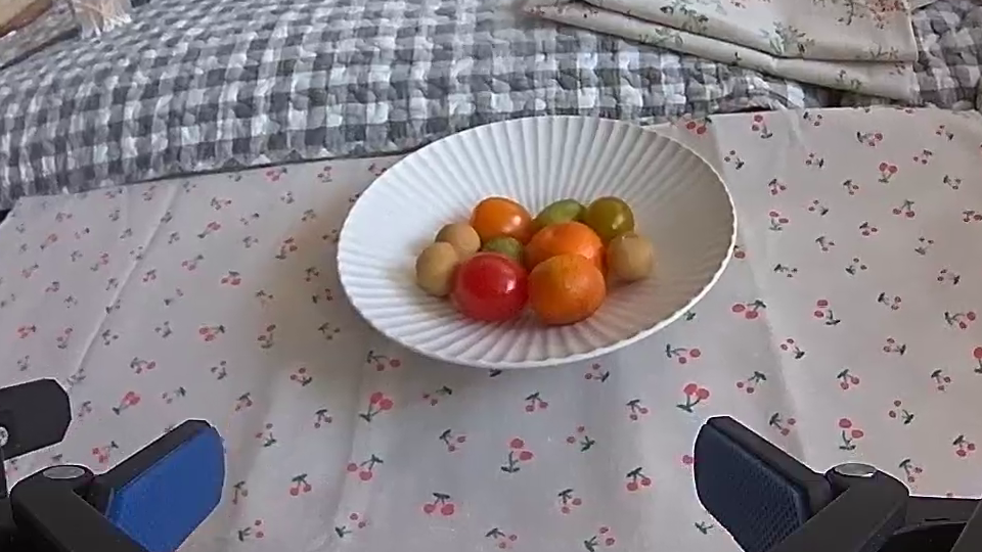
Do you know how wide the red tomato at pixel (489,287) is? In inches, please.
Maybe 1.5 inches.

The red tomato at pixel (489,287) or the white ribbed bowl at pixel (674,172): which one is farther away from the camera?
My answer is the white ribbed bowl.

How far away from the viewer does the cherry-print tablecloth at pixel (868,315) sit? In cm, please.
The cherry-print tablecloth at pixel (868,315) sits about 36.5 centimetres away.

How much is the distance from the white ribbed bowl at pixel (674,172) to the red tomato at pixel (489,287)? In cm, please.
Looks like 14.3 centimetres.

